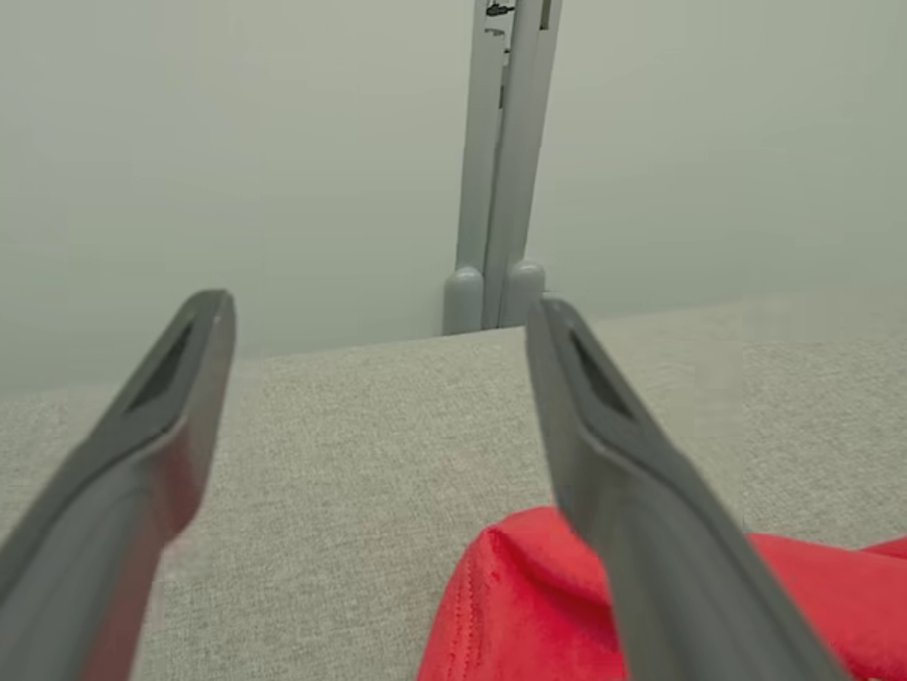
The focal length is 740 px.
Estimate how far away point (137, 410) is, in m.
0.083
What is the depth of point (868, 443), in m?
0.314
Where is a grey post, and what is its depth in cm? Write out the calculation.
Location: (526, 48)
Endpoints: (472, 42), (555, 51)
Apparent size = √((555 − 472)² + (51 − 42)²) = 83 px
Physical size ≈ 7.2 cm
Distance = focal length × physical size / apparent size = 740 × 7.2 / 83 = 64.2 cm
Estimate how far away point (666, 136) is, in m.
0.677
